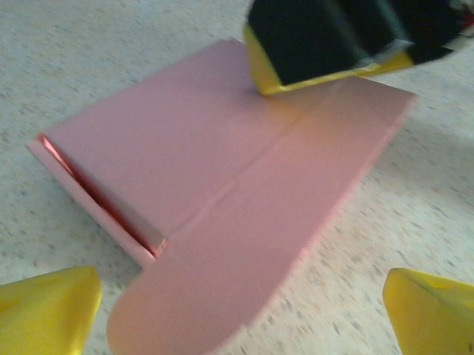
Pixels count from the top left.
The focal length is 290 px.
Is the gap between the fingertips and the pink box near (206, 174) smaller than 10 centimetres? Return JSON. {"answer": true}
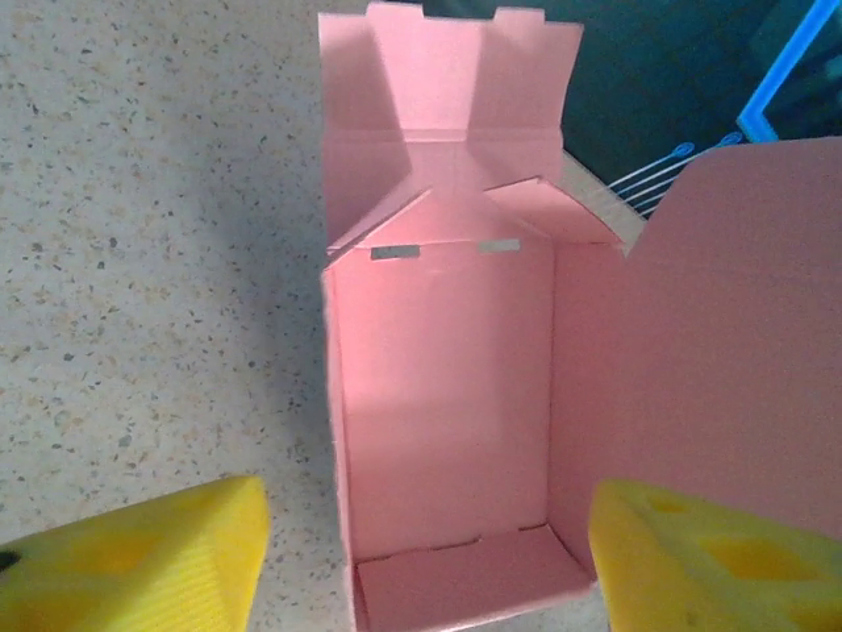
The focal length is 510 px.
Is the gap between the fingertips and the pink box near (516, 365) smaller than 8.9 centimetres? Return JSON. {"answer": false}
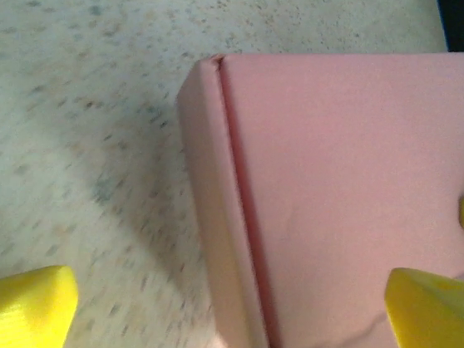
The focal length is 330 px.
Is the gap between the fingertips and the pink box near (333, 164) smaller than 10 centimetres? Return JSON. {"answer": true}
